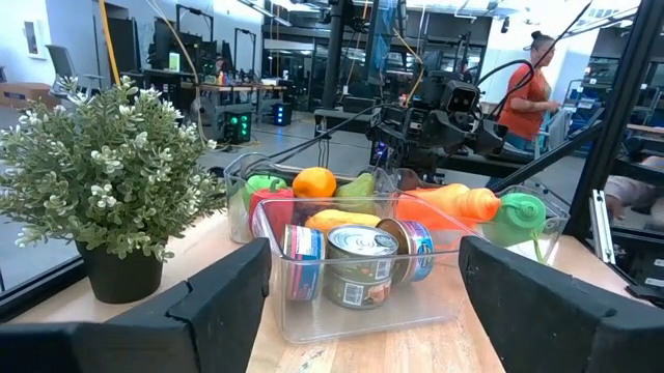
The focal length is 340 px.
Aiming the end effector at the can bin at (353, 270) requires, in the camera image, a move down.
Moving straight along its axis, the tool tip reaches the level of the can bin at (353, 270) after 17.7 cm.
